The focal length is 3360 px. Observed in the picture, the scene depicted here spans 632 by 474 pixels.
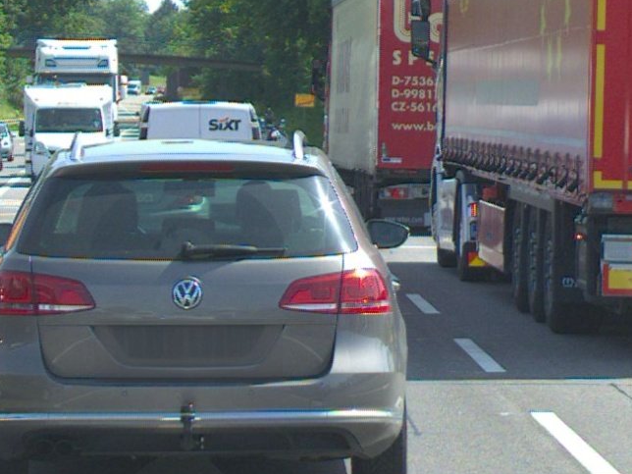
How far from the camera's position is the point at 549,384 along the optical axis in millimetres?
19710

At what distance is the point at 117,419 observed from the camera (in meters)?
12.4

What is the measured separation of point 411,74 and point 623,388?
28696 mm

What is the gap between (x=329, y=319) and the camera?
41.2 ft

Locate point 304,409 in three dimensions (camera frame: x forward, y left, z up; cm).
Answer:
(1237, 4, -63)

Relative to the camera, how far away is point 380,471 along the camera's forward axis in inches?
508

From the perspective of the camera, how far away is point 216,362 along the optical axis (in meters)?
12.5

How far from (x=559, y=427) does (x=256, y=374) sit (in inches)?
181

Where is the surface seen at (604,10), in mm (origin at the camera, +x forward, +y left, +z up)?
(21117, -1806, 1413)

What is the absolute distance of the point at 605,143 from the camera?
71.8 ft

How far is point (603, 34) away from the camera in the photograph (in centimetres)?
2202

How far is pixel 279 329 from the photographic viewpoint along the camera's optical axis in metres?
12.4

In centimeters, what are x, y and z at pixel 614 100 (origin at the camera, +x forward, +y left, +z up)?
(2130, -189, 86)

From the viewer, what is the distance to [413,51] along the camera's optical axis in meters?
48.0
